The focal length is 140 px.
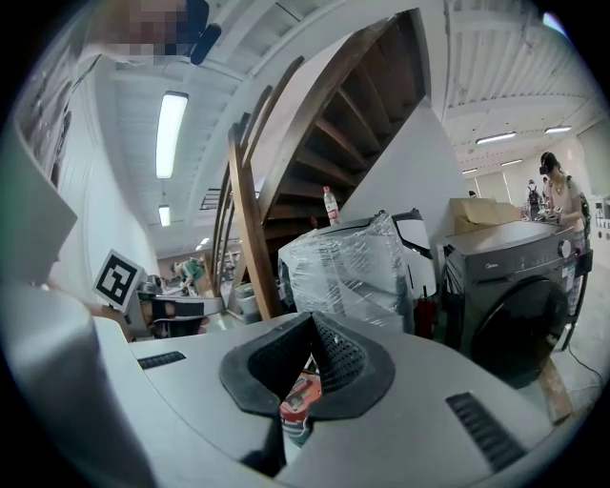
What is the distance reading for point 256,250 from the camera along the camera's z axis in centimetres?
113.8

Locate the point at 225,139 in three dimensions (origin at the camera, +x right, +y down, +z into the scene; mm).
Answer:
(-1110, -1383, 1518)

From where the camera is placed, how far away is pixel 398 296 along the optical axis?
22.62 inches

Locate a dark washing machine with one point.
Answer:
[515, 306]

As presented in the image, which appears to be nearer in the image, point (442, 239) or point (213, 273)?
point (442, 239)

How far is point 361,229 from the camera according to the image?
620 mm

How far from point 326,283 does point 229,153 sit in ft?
4.89

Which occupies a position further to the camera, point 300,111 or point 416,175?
point 416,175

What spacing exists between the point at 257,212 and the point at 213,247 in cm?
147.2

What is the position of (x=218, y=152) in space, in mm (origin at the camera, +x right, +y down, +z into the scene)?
(-1324, -1331, 1714)

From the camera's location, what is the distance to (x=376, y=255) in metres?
0.59

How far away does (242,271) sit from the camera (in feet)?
5.60

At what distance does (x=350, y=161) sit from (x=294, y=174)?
0.70 meters

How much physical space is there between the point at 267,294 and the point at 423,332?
1.27 metres

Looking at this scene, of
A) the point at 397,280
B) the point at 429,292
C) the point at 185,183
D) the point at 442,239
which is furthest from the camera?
the point at 185,183

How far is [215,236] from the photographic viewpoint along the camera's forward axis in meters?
1.97

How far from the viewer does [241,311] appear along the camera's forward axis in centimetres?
139.5

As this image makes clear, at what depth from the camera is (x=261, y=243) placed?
3.865 feet
